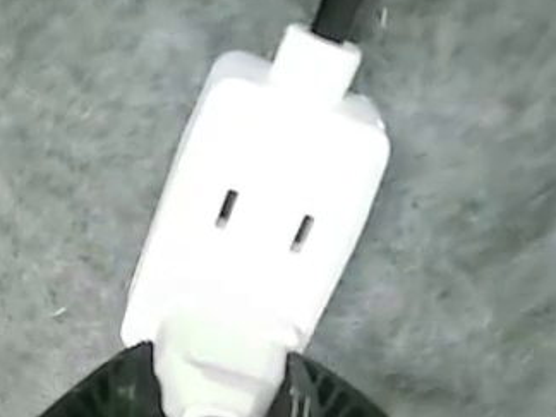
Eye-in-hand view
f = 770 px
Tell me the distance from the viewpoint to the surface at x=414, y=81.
112 mm.
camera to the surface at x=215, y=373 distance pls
116 mm.
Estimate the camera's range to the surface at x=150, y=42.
113 mm.
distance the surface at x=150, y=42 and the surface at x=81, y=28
10 mm.
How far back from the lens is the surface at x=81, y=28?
113 mm.
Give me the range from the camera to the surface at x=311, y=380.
119 mm.
